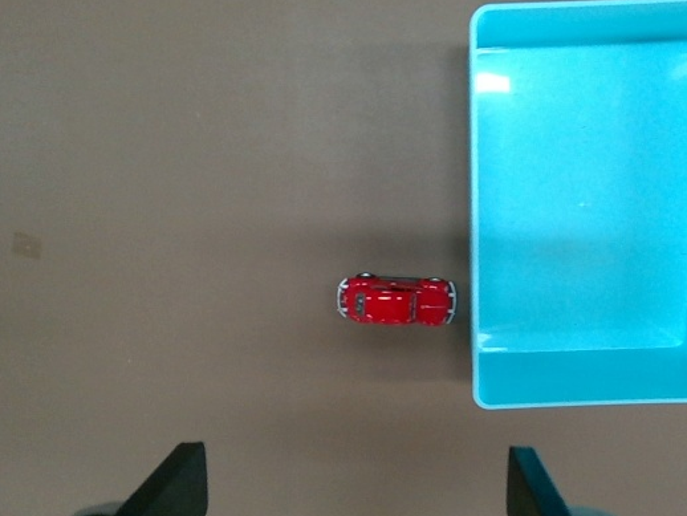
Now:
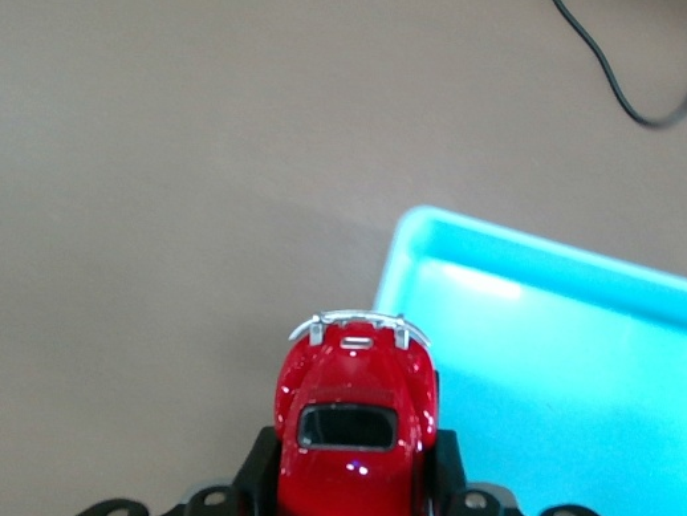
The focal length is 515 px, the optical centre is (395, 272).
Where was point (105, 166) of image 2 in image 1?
[221, 62]
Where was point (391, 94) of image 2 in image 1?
out of view
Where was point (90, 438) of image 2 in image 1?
[289, 251]
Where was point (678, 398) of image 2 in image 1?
[669, 94]
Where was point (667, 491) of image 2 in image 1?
[673, 158]
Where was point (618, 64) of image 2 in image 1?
out of view
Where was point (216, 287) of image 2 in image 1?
[335, 122]
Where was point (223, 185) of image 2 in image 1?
[312, 46]
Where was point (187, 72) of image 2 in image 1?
out of view
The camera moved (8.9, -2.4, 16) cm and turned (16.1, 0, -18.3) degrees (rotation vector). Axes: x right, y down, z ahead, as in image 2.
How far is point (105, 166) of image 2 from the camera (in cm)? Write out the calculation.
Same point in image 1: (221, 62)
Lens distortion: small
With the camera's turn undone = (221, 62) rotated by (-16.1, 0, 18.3) degrees = (282, 176)
Parallax in x = 282 - 105 = 177 px
Pixels from centre = 282 - 395 = -113 px
Depth = (focal length · move right - pixels from centre · move ahead) / parallax = (515 · 8.9 - (-113) · 16) / 177 = (4583.5 - (-1808)) / 177 = 6391.5 / 177 = 36.1 cm
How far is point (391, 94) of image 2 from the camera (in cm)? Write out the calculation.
Same point in image 1: out of view, so can't triangulate
Depth ≈ 34.9 cm
